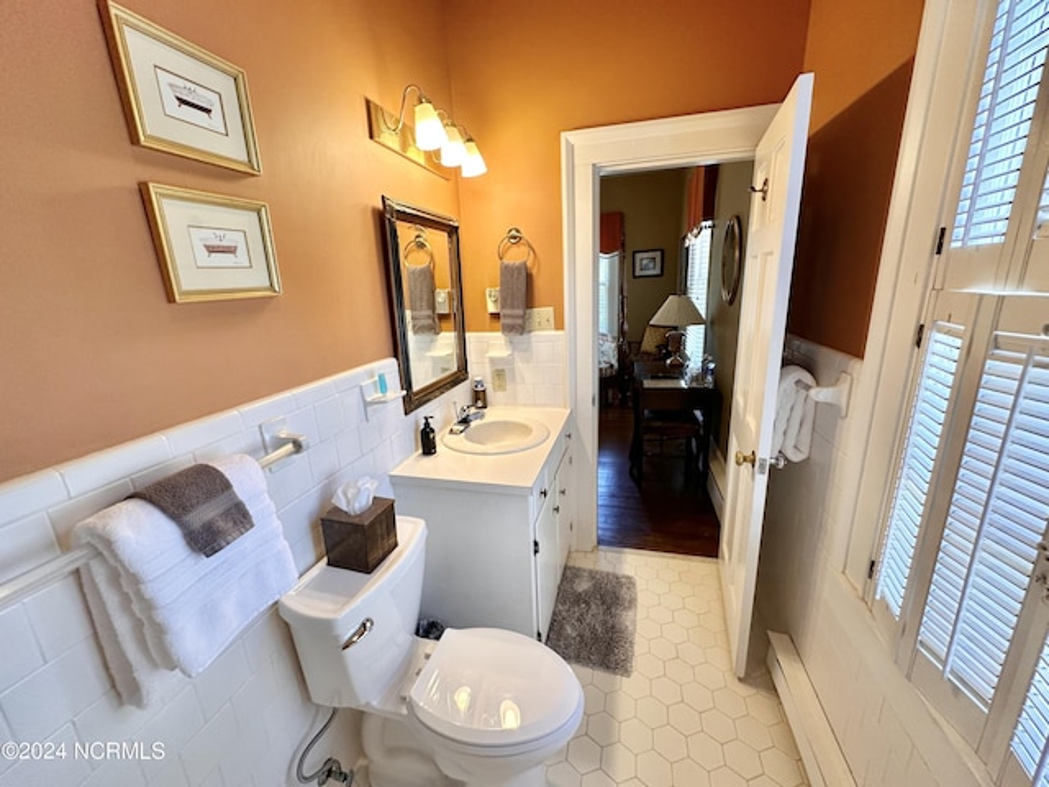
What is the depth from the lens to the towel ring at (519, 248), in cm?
197.4
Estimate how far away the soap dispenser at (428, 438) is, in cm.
159.8
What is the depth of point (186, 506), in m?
0.705
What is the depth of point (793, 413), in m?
1.434
